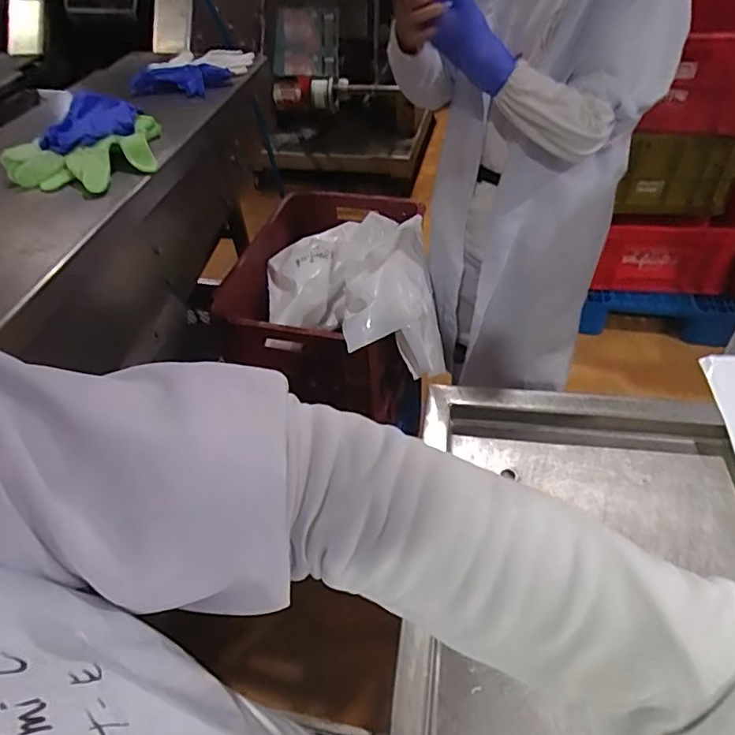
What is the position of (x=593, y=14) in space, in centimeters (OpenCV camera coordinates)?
(32.8, -51.2, 78.7)

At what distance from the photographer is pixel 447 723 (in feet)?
1.75

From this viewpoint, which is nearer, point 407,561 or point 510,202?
point 407,561

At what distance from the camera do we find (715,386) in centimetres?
76.9

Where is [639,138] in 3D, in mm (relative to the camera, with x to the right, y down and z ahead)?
(795, -670, 1587)

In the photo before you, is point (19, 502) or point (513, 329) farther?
point (513, 329)

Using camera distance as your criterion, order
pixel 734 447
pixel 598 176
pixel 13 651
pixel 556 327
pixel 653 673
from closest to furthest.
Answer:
pixel 13 651, pixel 653 673, pixel 734 447, pixel 598 176, pixel 556 327

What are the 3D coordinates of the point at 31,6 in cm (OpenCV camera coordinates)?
(-67.3, -72.1, 108.5)

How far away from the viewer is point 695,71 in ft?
4.74

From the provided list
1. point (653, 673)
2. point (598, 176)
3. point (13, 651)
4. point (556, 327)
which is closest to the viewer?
point (13, 651)

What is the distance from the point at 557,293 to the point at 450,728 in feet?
2.66

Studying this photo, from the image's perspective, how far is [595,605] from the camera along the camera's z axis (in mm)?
224

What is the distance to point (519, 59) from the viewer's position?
77.9 centimetres

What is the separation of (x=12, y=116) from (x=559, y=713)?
111.4 cm

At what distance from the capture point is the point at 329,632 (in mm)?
1200

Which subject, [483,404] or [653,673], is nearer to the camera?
[653,673]

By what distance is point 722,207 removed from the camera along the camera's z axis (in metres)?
1.69

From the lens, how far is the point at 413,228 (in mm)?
1183

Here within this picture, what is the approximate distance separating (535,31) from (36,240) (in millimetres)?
765

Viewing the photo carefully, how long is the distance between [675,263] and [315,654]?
1.64 metres

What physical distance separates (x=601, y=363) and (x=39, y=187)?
1.75 m

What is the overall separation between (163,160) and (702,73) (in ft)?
4.79

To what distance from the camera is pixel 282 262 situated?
3.992ft
